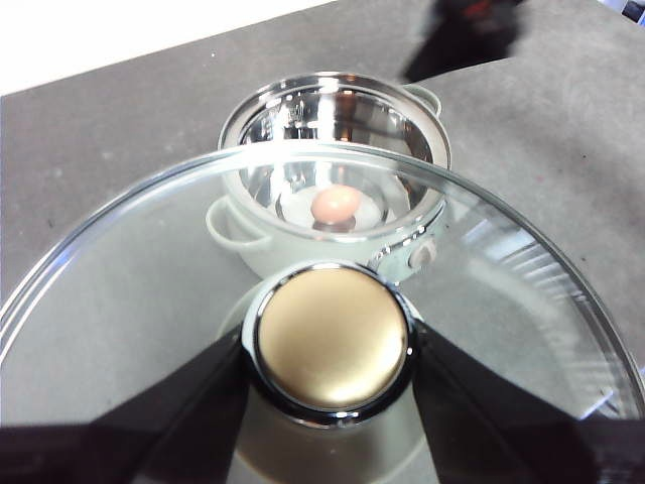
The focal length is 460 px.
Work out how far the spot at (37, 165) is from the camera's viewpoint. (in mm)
613 millimetres
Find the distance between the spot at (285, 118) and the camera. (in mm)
527 millimetres
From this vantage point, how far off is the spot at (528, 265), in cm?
18.9 centimetres
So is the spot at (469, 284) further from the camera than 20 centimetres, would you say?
yes
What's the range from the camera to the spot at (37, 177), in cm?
60.2 centimetres
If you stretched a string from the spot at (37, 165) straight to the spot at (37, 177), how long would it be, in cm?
2.3 centimetres
